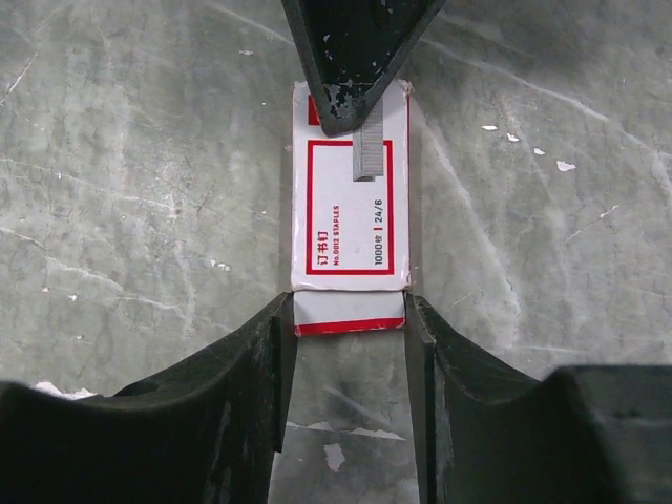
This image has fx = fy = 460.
Q1. I need to know which of the point at x=224, y=373 and the point at x=95, y=79 is farther from the camera.
A1. In terms of distance to the camera, between the point at x=224, y=373 and the point at x=95, y=79 the larger belongs to the point at x=95, y=79.

Q2. What depth does the camera see the staple box @ x=349, y=225 at?
A2. Measured from the camera, the staple box @ x=349, y=225 is 143 millimeters away.

Q3. Estimate how far from the lens the point at x=524, y=47 is.
A3. The distance between the lens and the point at x=524, y=47 is 162 millimeters.

Q4. If I'm looking through this camera, how far away is the grey staple strip @ x=368, y=156?
A4. From the lens, the grey staple strip @ x=368, y=156 is about 143 millimeters away.

Q5. What's the depth to the point at x=457, y=226?
A5. Along the camera's viewing axis, the point at x=457, y=226 is 157 millimeters out.

Q6. distance from camera to the point at x=302, y=355?
A6. From the viewpoint of this photo, the point at x=302, y=355 is 155 millimeters away.

